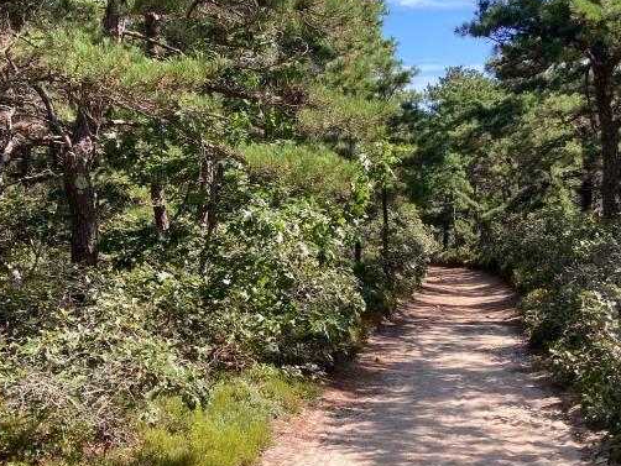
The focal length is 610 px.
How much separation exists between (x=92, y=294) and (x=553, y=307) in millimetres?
8528

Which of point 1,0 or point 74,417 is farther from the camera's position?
point 1,0

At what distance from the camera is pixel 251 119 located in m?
8.74

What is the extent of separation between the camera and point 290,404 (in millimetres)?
7777

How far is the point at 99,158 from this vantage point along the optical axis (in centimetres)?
912

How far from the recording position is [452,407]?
833 centimetres

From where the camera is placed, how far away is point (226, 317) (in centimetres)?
780

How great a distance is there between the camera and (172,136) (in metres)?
7.62

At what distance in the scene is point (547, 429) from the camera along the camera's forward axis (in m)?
7.12

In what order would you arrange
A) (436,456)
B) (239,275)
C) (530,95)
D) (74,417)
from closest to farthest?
(74,417)
(436,456)
(239,275)
(530,95)

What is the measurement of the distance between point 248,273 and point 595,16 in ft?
24.9

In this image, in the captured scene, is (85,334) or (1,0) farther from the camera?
(1,0)

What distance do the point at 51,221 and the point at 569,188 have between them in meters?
30.1

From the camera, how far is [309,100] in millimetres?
9068

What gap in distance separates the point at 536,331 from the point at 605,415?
6.46 meters

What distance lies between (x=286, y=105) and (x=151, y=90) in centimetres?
290

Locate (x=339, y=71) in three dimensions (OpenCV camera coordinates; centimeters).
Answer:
(71, -395, 1467)

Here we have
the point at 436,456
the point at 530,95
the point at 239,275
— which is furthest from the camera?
the point at 530,95

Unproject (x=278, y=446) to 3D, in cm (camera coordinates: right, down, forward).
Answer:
(-34, 233, 676)

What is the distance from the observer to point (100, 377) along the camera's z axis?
5792 millimetres

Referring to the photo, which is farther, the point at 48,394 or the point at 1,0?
the point at 1,0

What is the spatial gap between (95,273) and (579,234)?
39.7ft

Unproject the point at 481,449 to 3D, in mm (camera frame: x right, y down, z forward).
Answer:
(1858, 2336, 6632)
